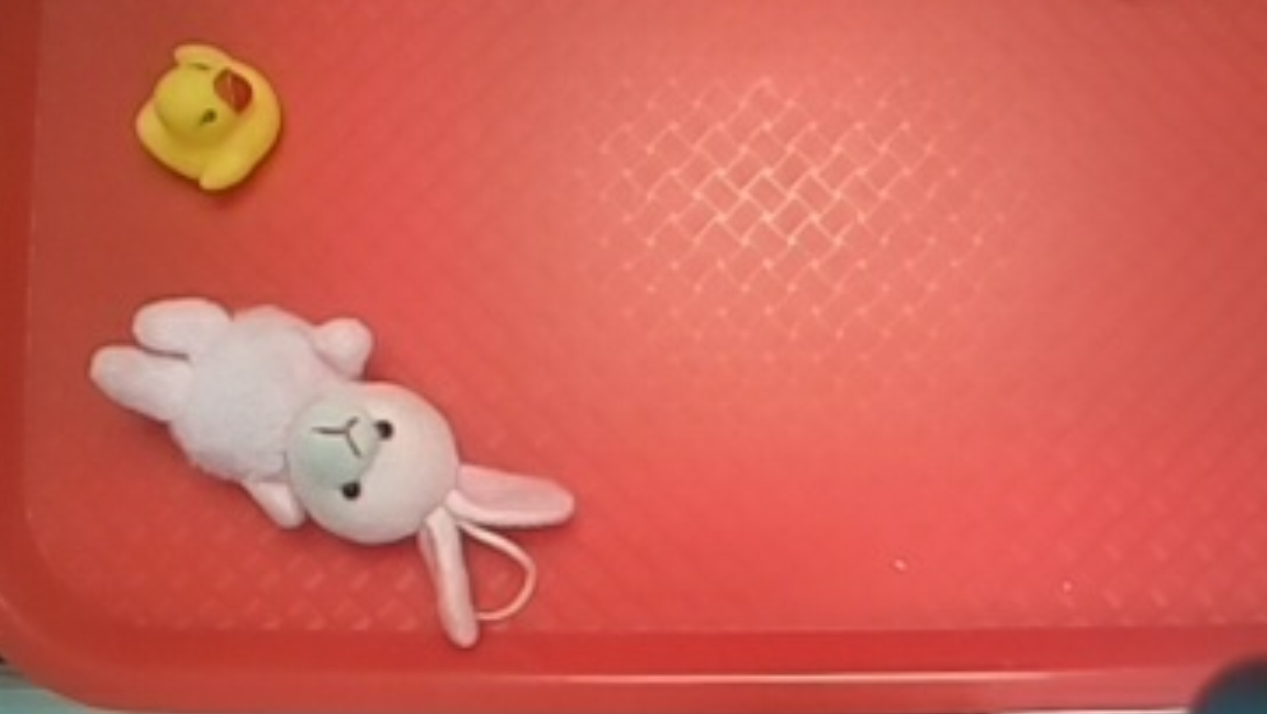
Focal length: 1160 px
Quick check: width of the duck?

2.9 cm

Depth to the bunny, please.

25.1 cm

